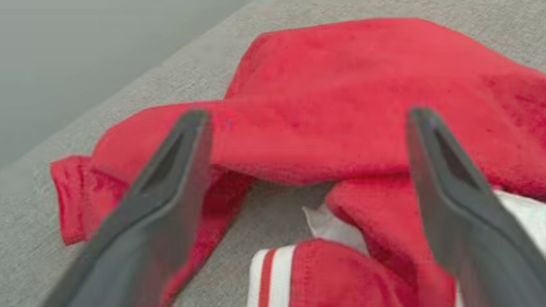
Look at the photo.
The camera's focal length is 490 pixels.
Of the spot at pixel <510, 268> and the spot at pixel <369, 100>, which is a longer way from the camera? Answer in a sentence.
=> That would be the spot at pixel <369, 100>.
What's the depth of the spot at pixel <130, 79> in this frame, in cm? Answer in a sentence.
=> I'd say 57.4 cm.
closer one? the spot at pixel <174, 92> / the spot at pixel <136, 35>
Tell me briefly.
=> Going with the spot at pixel <174, 92>.
Estimate the distance from the camera to the spot at pixel <92, 101>. In cm, please. Tell me briefly.
=> About 56.3 cm.
Camera-to-spot at pixel <58, 18> range, in cm? Answer in a sentence.
=> The spot at pixel <58, 18> sits about 49.0 cm away.
